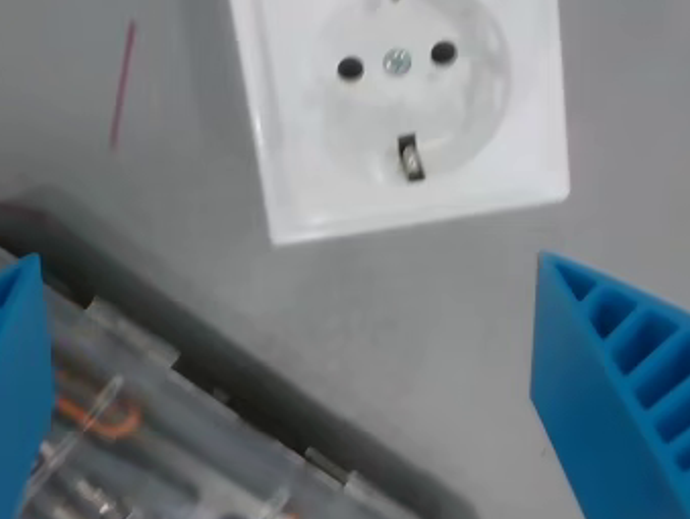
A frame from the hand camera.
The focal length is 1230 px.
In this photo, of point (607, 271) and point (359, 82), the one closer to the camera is point (359, 82).
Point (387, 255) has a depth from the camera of 30.5 cm.
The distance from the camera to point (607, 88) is 29.2 cm.
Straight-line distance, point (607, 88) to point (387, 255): 6.5 cm.
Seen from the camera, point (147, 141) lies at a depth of 29.0 cm.
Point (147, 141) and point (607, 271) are 11.8 cm apart.
